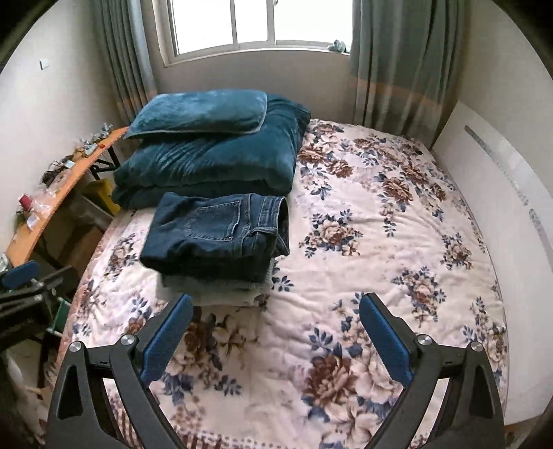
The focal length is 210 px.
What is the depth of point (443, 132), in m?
0.996
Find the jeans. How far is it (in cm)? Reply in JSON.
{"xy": [225, 237], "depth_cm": 38.8}
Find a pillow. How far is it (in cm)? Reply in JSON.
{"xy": [235, 111], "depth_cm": 77.2}
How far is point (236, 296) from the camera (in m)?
0.483
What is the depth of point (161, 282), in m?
0.461
